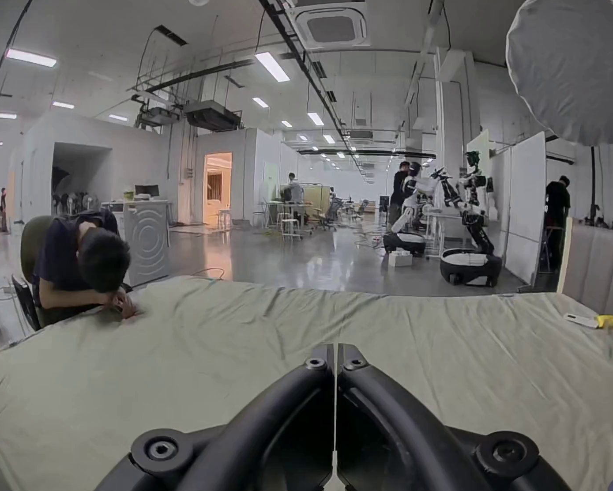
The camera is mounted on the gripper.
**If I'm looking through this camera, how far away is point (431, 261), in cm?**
Approx. 357.4 cm

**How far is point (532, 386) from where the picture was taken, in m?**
Approx. 0.349 m

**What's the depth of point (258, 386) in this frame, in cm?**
Approx. 47.1 cm

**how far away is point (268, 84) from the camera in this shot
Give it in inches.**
Approx. 249.7 in

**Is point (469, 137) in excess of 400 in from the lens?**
No

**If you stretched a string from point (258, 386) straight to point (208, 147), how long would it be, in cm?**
Approx. 809.4 cm

